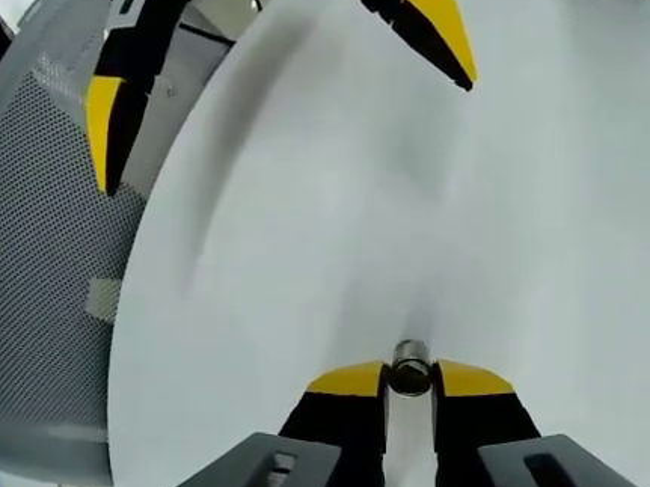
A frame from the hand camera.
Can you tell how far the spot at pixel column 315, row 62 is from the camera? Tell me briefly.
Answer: 0.206 metres.
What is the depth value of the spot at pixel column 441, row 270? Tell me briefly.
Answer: Estimated at 0.152 metres.
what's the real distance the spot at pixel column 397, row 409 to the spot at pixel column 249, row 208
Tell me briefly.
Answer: 0.136 metres or so.
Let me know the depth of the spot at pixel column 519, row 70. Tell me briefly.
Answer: Somewhere near 0.169 metres.
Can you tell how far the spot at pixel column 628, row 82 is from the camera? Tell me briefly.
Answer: I'd say 0.144 metres.
